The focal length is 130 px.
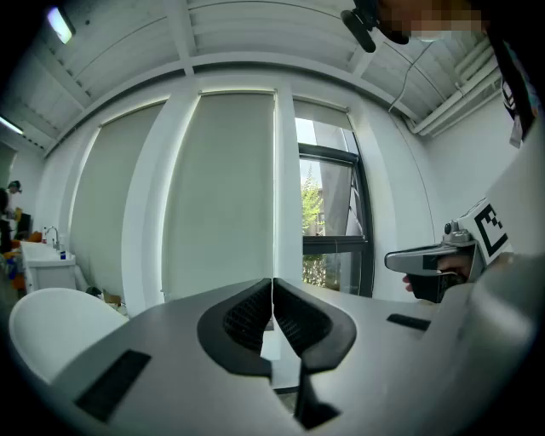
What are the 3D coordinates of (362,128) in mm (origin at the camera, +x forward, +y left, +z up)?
(1014, -916, 917)

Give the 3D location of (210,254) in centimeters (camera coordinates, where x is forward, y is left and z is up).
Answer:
(76.0, 40.3, -24.1)

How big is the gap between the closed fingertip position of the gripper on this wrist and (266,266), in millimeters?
734

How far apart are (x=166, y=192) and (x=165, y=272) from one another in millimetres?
562

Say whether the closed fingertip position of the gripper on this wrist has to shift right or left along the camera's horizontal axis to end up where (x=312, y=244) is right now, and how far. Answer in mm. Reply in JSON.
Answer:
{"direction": "right", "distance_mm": 276}

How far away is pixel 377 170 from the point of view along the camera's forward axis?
90.2 cm

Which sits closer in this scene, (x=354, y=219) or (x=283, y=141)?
(x=283, y=141)

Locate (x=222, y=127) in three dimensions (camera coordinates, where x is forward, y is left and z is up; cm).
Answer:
(90.7, 42.5, 74.9)

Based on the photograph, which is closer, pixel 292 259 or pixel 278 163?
pixel 292 259

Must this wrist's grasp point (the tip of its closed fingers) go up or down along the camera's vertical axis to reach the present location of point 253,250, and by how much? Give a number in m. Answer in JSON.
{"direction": "down", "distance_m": 0.164}

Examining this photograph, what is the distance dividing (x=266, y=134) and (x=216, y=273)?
110.1cm

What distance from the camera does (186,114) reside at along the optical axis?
0.824 meters

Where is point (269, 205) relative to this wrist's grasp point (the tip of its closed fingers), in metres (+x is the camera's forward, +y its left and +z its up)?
(0.738, 0.035, 0.127)

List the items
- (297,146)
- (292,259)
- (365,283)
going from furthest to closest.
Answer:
(365,283) → (297,146) → (292,259)

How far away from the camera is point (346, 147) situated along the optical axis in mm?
1203

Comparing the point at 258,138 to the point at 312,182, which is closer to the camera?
the point at 258,138

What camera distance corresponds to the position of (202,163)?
83.9 centimetres

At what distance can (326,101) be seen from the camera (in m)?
1.100

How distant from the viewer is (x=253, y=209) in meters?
0.834

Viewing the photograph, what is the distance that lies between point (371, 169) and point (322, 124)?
2.396 feet

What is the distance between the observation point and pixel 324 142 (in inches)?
45.81

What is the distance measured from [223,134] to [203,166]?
325 mm

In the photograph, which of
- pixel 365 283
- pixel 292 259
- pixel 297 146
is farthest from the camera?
pixel 365 283

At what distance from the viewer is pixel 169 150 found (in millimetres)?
734

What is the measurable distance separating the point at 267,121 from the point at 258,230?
925mm

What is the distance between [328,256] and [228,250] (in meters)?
0.822

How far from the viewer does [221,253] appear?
2.526ft
